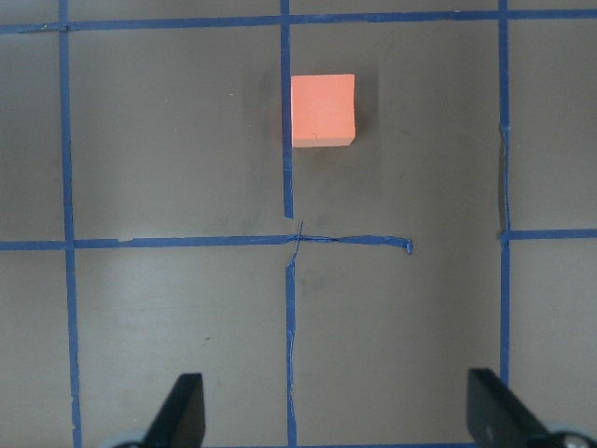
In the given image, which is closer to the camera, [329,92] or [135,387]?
[329,92]

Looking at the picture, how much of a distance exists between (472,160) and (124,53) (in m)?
0.40

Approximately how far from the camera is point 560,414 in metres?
0.48

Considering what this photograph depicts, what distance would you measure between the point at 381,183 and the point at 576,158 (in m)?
0.21

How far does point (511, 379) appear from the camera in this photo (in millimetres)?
484

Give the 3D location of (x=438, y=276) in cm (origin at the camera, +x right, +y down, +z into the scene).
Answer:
(15.4, 5.6, 48.0)

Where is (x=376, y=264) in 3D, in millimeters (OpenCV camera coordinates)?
(85, 43, 480)

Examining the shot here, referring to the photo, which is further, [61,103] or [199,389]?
[61,103]

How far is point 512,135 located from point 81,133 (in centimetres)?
47.3

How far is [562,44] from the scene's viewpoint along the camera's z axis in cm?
46.8

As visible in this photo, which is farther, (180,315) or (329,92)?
(180,315)

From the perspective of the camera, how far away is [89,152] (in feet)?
1.57

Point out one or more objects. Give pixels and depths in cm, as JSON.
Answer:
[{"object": "orange block", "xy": [324, 109], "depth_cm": 41.6}]

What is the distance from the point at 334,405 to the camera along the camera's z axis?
0.49 meters

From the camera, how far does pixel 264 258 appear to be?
1.578 feet

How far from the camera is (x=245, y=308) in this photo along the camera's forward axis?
48.3 centimetres

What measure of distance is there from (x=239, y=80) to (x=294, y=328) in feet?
0.92

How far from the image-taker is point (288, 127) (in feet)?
1.56
